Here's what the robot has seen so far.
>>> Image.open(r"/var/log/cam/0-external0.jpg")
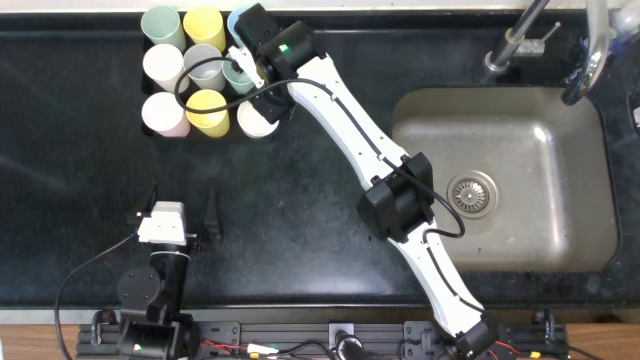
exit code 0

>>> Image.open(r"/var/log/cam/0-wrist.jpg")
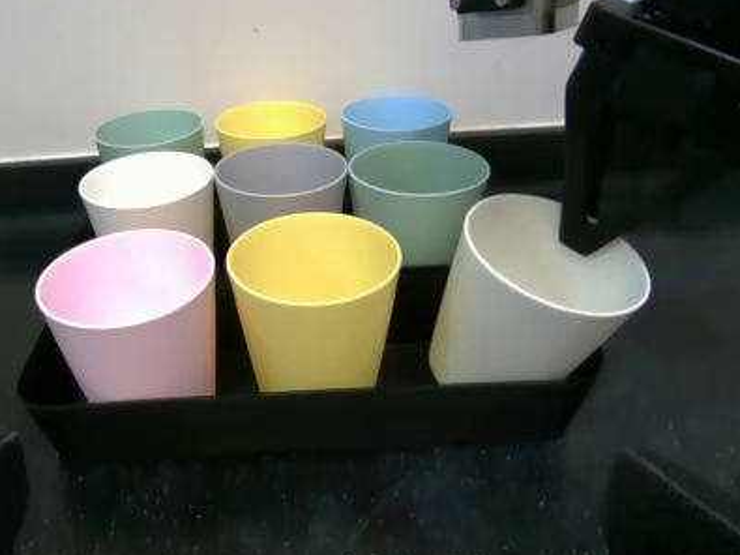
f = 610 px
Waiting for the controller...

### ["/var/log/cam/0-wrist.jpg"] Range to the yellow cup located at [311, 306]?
25.0 cm

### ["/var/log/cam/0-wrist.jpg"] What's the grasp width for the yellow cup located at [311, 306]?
7.0 cm

